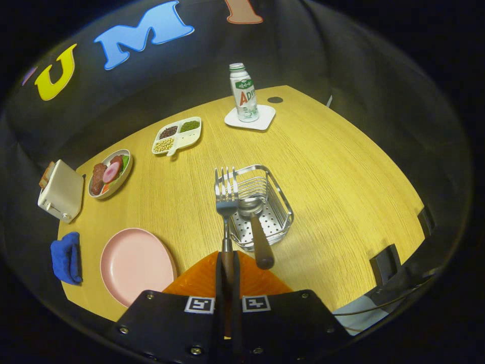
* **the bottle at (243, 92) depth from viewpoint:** 357 millimetres
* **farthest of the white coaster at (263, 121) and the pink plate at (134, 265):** The white coaster
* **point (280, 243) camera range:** 231 millimetres
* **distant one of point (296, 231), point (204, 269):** Point (296, 231)
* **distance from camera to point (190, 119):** 508 millimetres
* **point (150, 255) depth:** 239 millimetres
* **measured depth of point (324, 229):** 228 millimetres
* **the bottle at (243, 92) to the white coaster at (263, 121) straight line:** 103 millimetres
